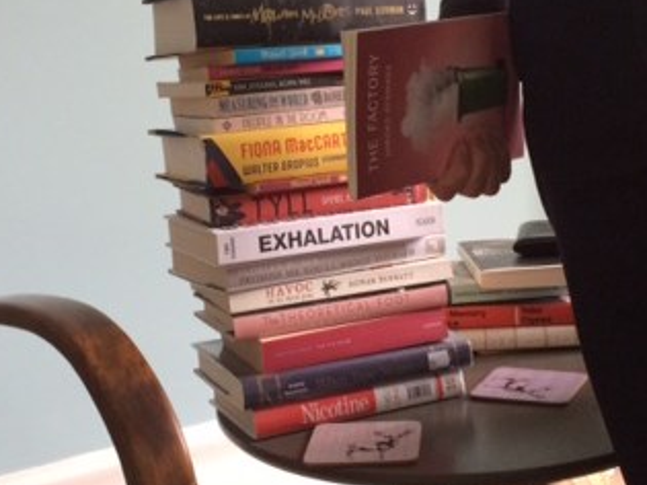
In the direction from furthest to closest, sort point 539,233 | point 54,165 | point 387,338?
point 54,165
point 539,233
point 387,338

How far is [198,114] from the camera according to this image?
1061mm

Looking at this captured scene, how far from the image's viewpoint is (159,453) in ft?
2.87

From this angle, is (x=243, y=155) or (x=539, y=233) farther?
(x=539, y=233)

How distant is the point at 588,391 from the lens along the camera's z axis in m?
1.07

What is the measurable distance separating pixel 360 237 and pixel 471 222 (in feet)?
3.11

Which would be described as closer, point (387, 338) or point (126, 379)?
point (126, 379)

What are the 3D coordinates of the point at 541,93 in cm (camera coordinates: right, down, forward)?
(15, -10, 81)

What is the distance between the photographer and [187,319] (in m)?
1.73

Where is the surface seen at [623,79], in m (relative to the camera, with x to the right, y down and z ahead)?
(0.19, -0.10, 0.73)

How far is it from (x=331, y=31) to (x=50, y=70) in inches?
24.6

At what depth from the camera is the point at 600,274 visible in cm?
82

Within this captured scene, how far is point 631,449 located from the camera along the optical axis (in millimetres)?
853

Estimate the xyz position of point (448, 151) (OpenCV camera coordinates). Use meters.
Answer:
(0.10, -0.07, 0.92)

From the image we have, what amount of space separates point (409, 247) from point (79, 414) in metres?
0.72

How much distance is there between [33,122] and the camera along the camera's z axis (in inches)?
61.7

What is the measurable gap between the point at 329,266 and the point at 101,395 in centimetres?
26

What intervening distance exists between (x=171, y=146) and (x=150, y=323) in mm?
629

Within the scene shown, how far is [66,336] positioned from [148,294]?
736 mm

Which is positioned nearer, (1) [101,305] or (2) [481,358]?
(2) [481,358]

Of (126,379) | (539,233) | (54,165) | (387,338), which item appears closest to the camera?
(126,379)

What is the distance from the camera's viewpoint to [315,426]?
103 cm

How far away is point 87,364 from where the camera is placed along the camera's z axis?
0.92 metres
